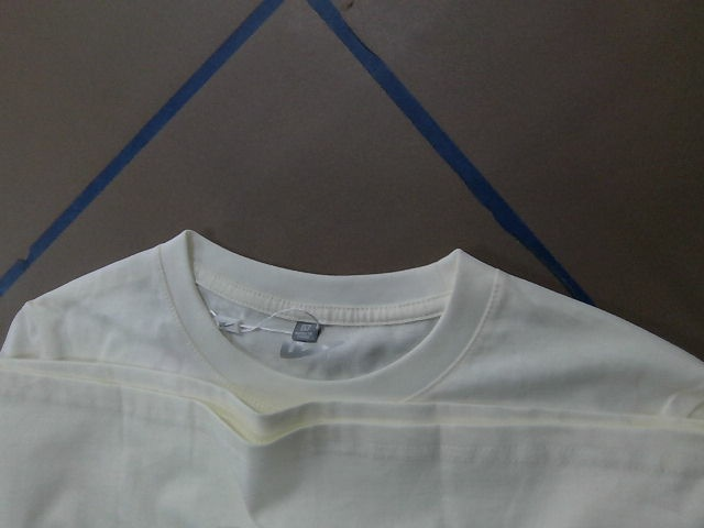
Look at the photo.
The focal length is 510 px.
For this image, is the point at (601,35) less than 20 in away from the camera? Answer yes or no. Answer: Yes
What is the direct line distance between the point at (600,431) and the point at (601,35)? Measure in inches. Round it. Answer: 8
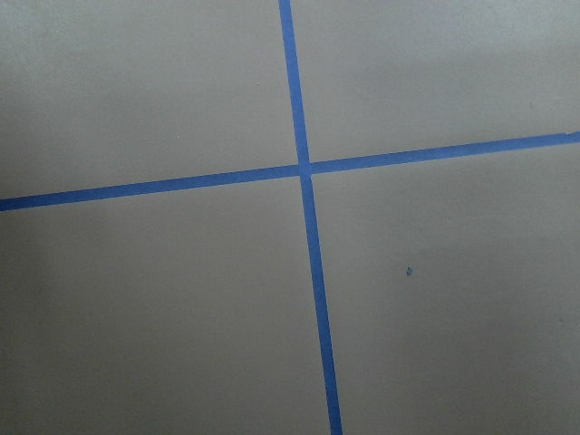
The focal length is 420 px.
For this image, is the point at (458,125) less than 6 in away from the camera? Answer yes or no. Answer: No
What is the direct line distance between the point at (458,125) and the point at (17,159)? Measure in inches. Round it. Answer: 15
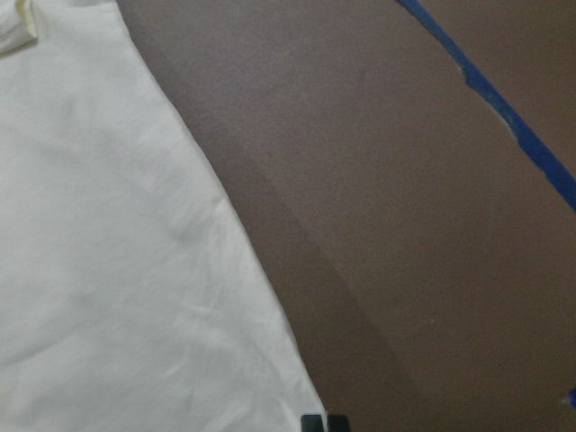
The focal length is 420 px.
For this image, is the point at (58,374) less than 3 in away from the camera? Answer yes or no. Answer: No
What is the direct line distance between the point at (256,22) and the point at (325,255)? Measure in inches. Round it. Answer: 5
